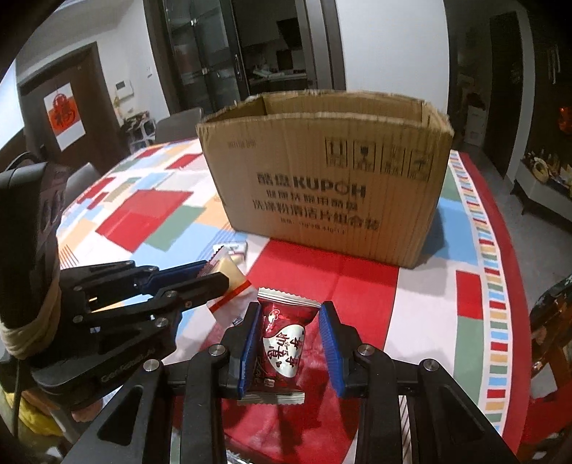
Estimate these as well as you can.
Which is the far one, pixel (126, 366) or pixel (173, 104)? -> Pixel (173, 104)
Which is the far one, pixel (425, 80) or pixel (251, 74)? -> Pixel (251, 74)
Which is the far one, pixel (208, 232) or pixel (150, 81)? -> Pixel (150, 81)
